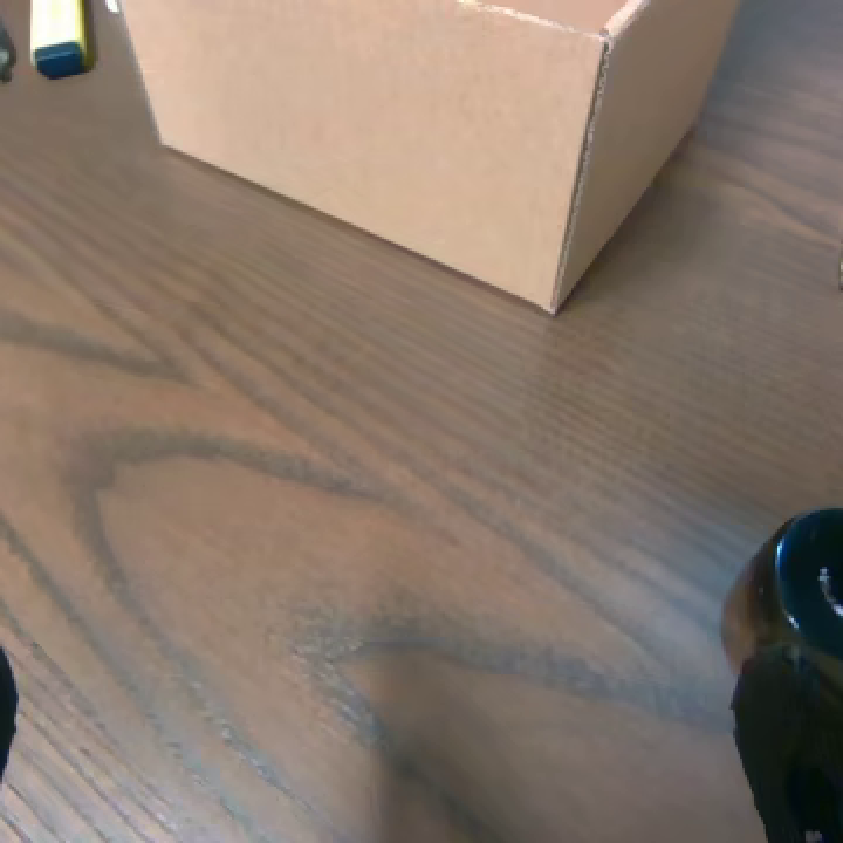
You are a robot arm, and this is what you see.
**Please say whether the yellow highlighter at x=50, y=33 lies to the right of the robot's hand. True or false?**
False

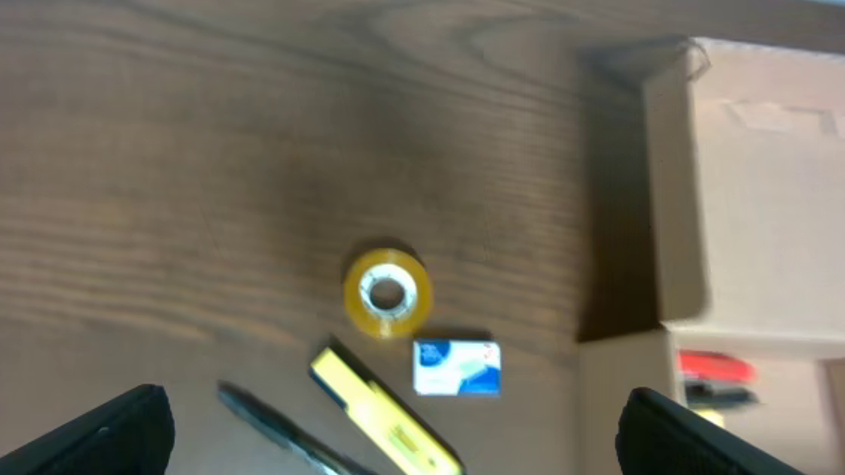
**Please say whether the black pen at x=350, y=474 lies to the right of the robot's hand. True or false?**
False

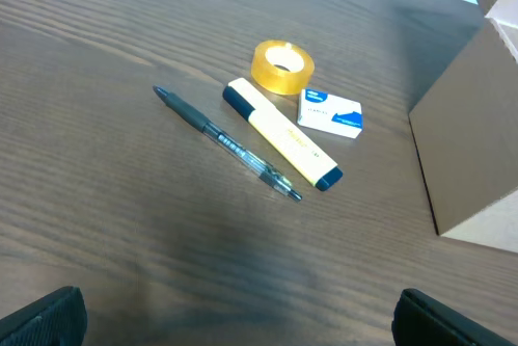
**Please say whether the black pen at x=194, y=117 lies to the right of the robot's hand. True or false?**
False

